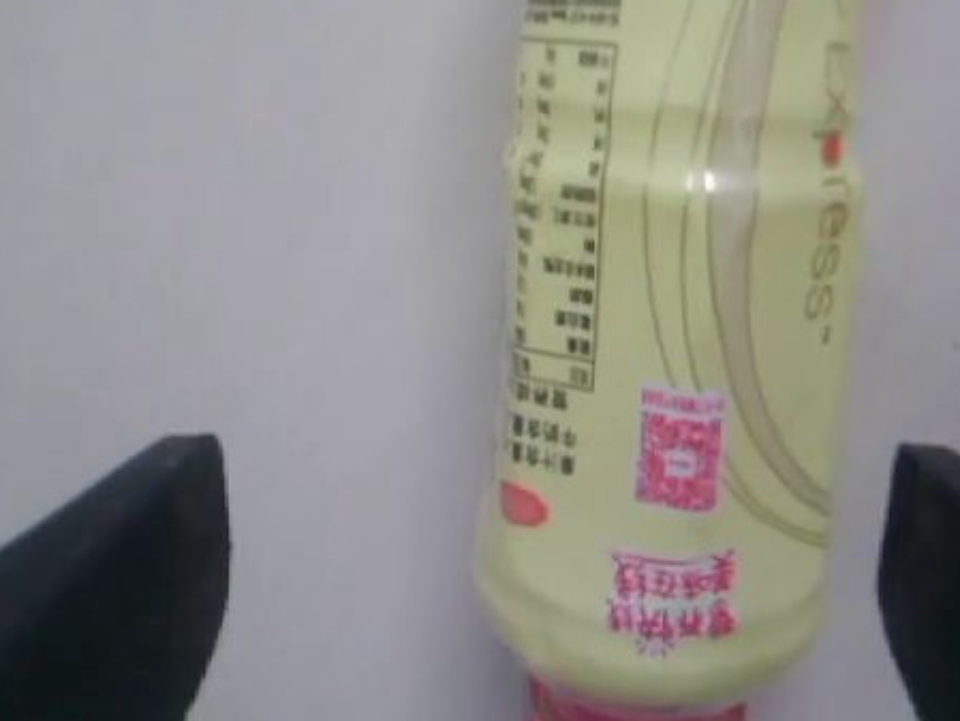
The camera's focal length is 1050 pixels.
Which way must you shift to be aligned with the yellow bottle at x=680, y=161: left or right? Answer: right
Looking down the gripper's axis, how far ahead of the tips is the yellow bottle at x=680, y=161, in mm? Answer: 48
